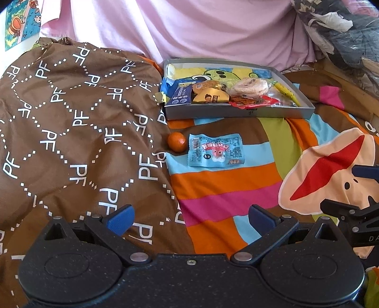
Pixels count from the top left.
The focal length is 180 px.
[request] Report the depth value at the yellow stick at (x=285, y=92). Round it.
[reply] The estimated depth of the yellow stick at (x=285, y=92) from the camera is 33 cm.
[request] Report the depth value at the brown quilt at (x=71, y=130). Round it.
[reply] The estimated depth of the brown quilt at (x=71, y=130) from the camera is 22 cm.
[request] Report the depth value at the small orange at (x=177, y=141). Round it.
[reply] The estimated depth of the small orange at (x=177, y=141) from the camera is 30 cm.
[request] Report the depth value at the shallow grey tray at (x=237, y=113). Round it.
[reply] The estimated depth of the shallow grey tray at (x=237, y=113) from the camera is 34 cm.
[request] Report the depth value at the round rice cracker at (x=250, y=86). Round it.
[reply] The estimated depth of the round rice cracker at (x=250, y=86) from the camera is 32 cm.
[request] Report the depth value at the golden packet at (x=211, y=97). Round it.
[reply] The estimated depth of the golden packet at (x=211, y=97) from the camera is 30 cm.
